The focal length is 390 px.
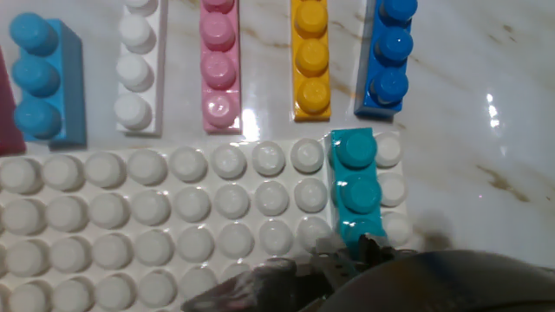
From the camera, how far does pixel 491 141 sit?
0.356 meters

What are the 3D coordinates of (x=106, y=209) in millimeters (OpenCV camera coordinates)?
(-135, 39, 301)

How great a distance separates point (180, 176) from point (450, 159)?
9.27 inches

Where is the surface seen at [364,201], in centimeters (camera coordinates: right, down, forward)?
(5.7, 3.0, 27.3)

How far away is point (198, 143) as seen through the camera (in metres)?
0.345

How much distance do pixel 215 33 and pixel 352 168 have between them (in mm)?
151

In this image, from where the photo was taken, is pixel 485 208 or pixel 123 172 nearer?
pixel 123 172

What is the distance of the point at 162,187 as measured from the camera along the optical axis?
0.318 metres

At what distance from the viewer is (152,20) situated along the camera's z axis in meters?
0.330

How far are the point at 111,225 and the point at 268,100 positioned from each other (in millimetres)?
164

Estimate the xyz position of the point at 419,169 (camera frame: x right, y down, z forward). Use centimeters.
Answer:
(12.2, 1.0, 35.3)

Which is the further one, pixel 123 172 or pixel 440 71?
pixel 440 71

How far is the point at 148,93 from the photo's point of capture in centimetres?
32.6

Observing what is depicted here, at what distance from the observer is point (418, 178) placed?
1.156 feet

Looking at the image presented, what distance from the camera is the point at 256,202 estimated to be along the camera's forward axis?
31.0 cm

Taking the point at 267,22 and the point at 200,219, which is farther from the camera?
the point at 267,22

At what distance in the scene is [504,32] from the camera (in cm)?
36.2

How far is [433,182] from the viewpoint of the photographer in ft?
1.157

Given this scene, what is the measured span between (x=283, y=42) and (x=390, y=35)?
98mm

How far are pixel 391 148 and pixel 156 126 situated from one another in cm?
19.3

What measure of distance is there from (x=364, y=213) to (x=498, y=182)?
0.501 ft
